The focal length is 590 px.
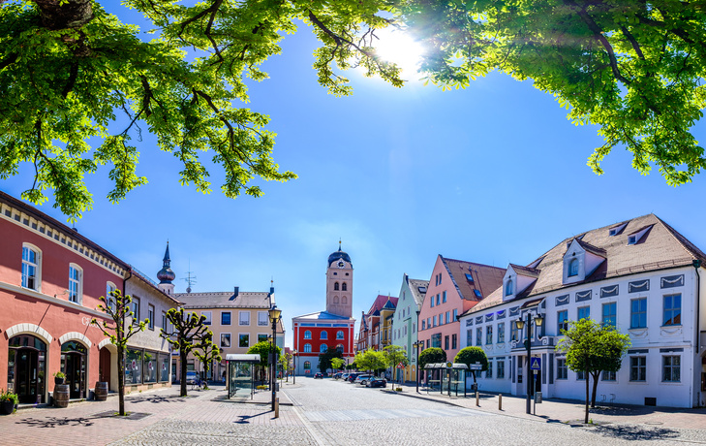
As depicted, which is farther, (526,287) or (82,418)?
(526,287)

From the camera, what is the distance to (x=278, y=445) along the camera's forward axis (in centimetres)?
1362

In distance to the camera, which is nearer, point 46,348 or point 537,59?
point 537,59

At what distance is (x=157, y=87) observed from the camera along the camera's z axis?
843 centimetres

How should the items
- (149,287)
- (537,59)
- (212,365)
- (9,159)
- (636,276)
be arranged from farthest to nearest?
1. (212,365)
2. (149,287)
3. (636,276)
4. (9,159)
5. (537,59)

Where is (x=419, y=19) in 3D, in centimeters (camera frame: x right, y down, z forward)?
(74, -223, 646)

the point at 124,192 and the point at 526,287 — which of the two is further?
the point at 526,287

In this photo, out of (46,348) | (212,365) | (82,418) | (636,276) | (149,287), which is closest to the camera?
(82,418)

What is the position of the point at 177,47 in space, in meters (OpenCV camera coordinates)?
(-2.53, -2.54, 8.48)

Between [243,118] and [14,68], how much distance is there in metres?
3.77

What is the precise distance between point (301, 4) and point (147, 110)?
381cm

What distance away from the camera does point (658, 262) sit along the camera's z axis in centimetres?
2836

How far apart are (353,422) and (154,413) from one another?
718cm

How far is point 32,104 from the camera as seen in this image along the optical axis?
750cm

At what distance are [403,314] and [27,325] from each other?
59894 mm

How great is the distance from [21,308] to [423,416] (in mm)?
14937

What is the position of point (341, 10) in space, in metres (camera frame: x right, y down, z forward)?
(-0.14, -2.61, 7.20)

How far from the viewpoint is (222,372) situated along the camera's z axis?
74688 mm

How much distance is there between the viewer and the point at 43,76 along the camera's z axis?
7.45 metres

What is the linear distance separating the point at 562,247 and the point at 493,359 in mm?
9893

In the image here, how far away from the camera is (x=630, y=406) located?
2731 cm

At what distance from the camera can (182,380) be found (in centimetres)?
3369

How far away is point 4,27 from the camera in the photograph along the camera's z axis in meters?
7.31
